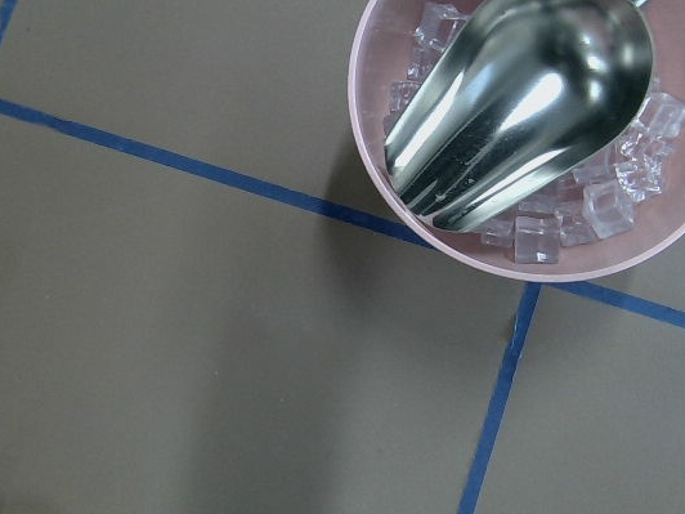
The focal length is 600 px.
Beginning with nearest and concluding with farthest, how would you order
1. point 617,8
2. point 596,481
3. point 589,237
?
point 617,8 < point 589,237 < point 596,481

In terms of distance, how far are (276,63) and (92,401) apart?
0.257 metres

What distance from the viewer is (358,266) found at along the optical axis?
0.395 meters

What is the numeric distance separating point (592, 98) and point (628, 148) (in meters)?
0.052

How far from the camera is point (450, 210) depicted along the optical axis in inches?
13.08

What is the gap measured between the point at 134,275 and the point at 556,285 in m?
0.280

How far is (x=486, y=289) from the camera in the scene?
390mm

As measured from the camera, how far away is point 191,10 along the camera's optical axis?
1.356 feet

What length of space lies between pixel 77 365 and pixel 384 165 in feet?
0.793

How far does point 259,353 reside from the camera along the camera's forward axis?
1.288 ft

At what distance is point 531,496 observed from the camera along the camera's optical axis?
0.377 meters

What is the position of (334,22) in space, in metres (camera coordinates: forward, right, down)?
(0.408, -0.006, -0.161)

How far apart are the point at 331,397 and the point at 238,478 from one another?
7.9 centimetres

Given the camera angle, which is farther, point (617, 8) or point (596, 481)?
point (596, 481)

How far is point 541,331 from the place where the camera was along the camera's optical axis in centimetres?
38.6

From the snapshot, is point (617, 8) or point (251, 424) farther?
point (251, 424)

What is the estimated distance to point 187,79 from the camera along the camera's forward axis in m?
0.410

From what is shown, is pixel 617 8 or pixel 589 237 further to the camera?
pixel 589 237

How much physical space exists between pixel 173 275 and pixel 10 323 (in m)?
0.113

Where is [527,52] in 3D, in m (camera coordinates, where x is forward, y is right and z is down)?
(0.313, 0.098, -0.109)

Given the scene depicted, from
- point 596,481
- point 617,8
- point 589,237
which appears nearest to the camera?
point 617,8

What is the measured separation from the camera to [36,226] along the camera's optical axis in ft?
1.331

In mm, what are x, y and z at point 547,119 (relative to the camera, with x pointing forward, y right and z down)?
(317, 110, -74)
